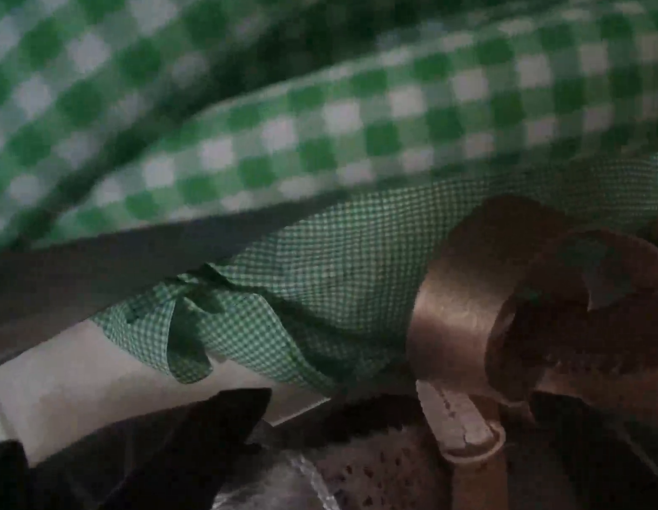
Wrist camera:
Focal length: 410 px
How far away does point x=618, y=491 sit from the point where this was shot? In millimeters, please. Roughly 65 mm
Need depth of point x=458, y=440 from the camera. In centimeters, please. Roughly 13.5 cm
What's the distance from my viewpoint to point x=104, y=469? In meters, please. Roughly 0.071 m
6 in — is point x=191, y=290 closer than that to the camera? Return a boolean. False
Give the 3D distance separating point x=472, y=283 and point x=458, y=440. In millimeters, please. Roughly 63 mm
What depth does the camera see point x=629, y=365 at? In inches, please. Roughly 3.6 in
